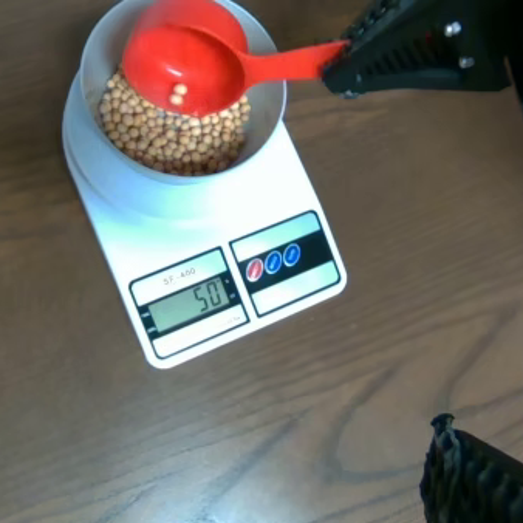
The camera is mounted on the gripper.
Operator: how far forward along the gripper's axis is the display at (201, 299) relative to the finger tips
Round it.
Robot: 23 centimetres
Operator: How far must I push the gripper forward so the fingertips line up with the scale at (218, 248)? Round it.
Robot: 24 centimetres
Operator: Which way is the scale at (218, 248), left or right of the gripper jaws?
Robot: right
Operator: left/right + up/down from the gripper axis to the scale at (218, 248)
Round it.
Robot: right 2 centimetres; down 6 centimetres
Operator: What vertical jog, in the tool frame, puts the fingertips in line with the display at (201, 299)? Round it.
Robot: down 9 centimetres
